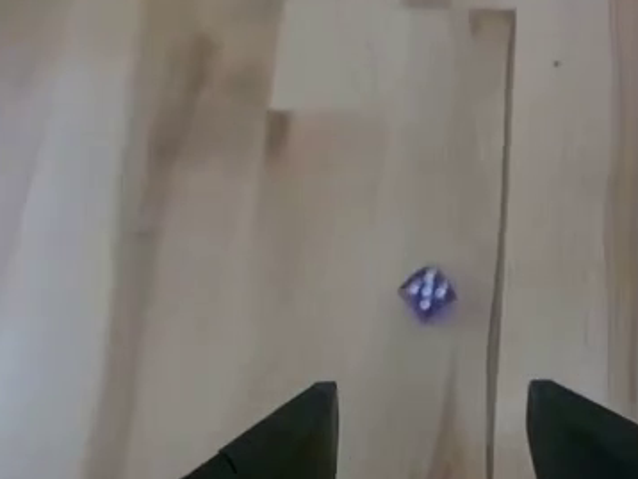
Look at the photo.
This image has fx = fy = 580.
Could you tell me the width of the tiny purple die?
0.016 m.
